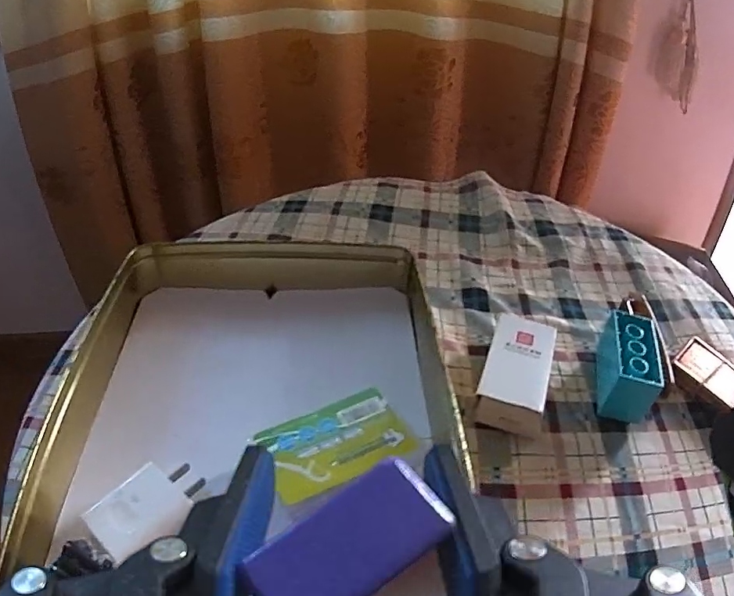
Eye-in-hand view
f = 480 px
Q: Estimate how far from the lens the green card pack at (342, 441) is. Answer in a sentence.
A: In camera coordinates, the green card pack at (342, 441) has a depth of 8.5 inches.
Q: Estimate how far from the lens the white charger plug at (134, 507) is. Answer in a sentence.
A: In camera coordinates, the white charger plug at (134, 507) has a depth of 7.1 inches.
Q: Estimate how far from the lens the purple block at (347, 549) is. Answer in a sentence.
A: In camera coordinates, the purple block at (347, 549) has a depth of 2.9 inches.
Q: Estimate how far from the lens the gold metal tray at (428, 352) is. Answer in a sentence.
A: In camera coordinates, the gold metal tray at (428, 352) has a depth of 10.5 inches.
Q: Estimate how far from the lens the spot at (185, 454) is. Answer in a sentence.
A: In camera coordinates, the spot at (185, 454) has a depth of 9.1 inches.
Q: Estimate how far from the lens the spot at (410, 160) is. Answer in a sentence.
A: In camera coordinates, the spot at (410, 160) has a depth of 28.0 inches.
